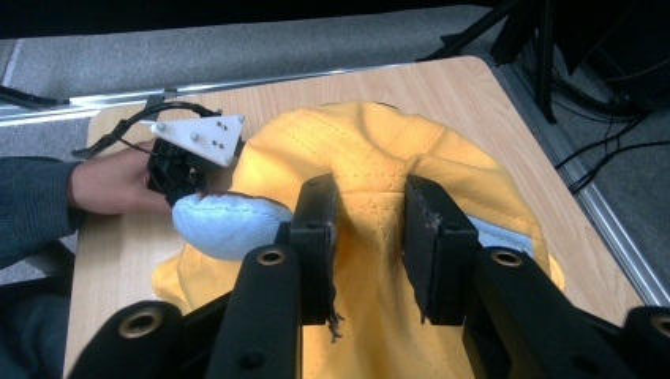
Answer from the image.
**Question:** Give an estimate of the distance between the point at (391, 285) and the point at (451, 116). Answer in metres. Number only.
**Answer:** 0.452

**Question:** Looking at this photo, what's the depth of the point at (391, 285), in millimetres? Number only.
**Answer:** 96

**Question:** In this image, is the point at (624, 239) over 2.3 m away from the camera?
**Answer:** no

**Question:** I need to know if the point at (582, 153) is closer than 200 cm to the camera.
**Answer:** yes

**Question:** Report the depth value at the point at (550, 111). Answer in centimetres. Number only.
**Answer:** 130.7

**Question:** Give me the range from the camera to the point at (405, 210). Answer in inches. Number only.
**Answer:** 3.9

